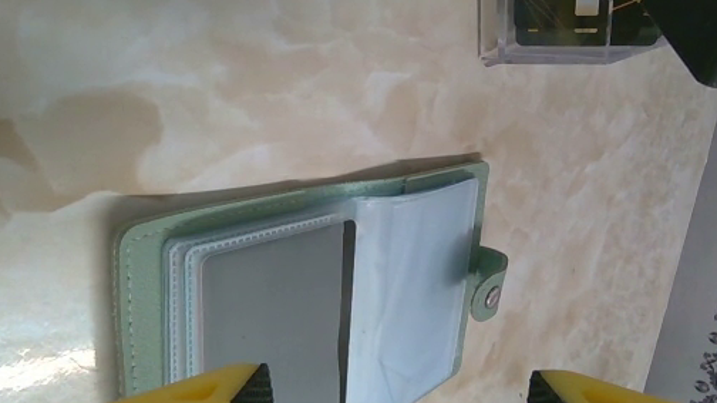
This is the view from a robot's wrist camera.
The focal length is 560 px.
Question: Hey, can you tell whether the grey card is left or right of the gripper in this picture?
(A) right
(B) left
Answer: B

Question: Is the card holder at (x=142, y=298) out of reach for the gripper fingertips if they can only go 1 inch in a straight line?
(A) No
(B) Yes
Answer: B

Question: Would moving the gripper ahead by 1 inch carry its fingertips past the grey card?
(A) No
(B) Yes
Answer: A

